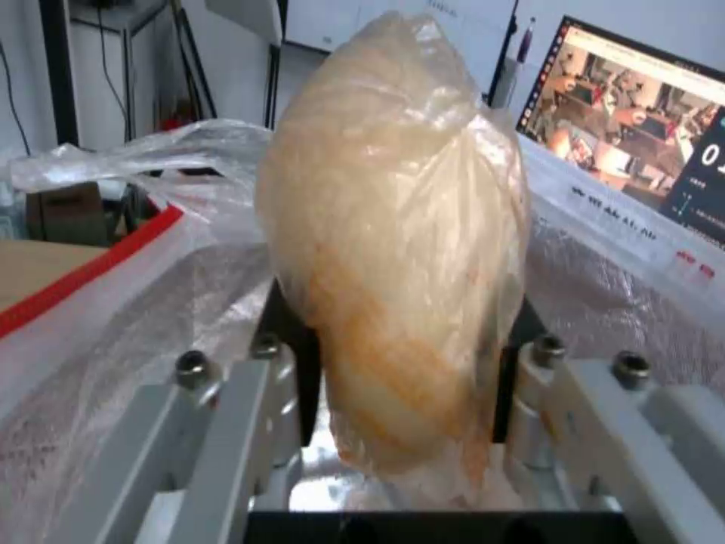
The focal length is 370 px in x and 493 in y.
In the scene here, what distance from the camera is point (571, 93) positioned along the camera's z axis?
112.6 cm

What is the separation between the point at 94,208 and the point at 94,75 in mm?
728

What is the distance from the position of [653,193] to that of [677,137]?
0.113 meters

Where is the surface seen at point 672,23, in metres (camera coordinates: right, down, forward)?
(2.467, -1.483, 2.924)

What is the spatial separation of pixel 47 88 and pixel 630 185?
1.635 meters

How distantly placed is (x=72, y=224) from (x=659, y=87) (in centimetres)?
148.0

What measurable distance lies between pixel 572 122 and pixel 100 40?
5.340 feet

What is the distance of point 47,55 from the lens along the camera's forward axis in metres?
0.995

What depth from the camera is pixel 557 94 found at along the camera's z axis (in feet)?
3.777

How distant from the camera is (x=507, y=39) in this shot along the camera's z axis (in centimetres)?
284.0

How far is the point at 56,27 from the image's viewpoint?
986 millimetres

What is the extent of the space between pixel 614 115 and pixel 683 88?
0.150m

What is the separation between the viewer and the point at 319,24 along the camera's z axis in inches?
96.26

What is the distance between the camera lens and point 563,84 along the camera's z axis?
3.747 ft

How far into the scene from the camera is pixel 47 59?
99.7 cm

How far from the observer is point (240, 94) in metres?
2.659

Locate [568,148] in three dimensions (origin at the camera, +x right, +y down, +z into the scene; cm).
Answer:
(62.8, -28.2, 112.4)

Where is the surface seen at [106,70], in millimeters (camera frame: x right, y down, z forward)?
(-970, -567, 1381)
